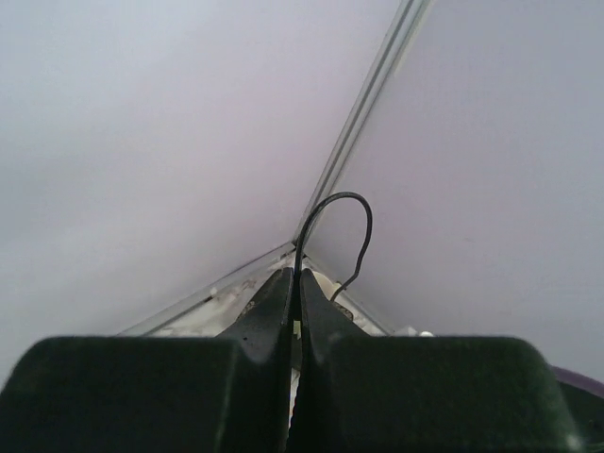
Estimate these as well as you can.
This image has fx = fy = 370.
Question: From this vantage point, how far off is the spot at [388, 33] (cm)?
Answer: 64.9 centimetres or so.

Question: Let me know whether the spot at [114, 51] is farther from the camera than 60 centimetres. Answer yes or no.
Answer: no

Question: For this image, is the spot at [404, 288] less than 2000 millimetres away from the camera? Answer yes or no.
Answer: yes

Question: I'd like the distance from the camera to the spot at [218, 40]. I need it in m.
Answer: Estimated at 0.398 metres.

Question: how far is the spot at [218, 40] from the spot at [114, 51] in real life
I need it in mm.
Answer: Looks like 116 millimetres.

